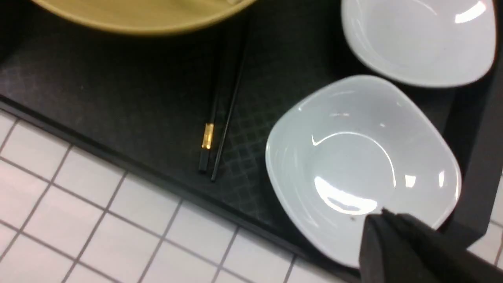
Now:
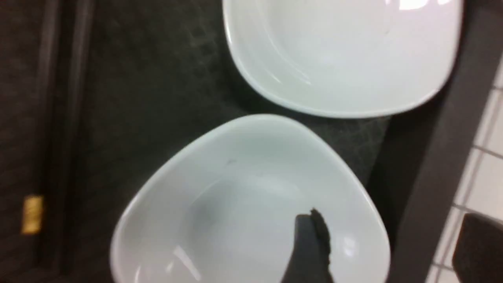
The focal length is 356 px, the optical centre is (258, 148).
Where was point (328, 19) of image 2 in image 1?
[402, 41]
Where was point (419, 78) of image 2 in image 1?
[472, 67]
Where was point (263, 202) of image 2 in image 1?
[360, 150]
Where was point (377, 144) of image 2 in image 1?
[444, 123]
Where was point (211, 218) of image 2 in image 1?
[322, 156]
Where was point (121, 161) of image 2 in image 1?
[260, 114]
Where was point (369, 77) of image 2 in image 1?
[436, 71]
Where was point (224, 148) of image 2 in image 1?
[337, 101]
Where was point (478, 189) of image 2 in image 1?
out of view
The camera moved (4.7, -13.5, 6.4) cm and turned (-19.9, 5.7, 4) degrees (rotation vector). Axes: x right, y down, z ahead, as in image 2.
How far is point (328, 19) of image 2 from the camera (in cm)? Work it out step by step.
Match in image 1: (402, 41)
Lens distortion: small
With the camera's turn undone = (402, 41) rotated by (19.9, -5.7, -4) degrees = (372, -120)
Disparity in y = -120 - 19 = -139 px
Pixels from centre = -120 - 148 = -268 px
Depth = (focal length * move down - pixels from centre * move ahead) / disparity = (356 * (-13.5) - (-268) * 6.4) / (-139) = (-4806 - (-1715.2)) / (-139) = -3090.8 / (-139) = 22.2 cm
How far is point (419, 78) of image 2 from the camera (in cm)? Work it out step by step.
Match in image 1: (472, 67)
Lens distortion: small
With the camera's turn undone = (472, 67) rotated by (19.9, -5.7, -4) degrees = (444, -87)
Disparity in y = -87 - 78 = -165 px
Pixels from centre = -87 - 148 = -235 px
Depth = (focal length * move down - pixels from centre * move ahead) / disparity = (356 * (-13.5) - (-235) * 6.4) / (-165) = (-4806 - (-1504)) / (-165) = -3302 / (-165) = 20.0 cm
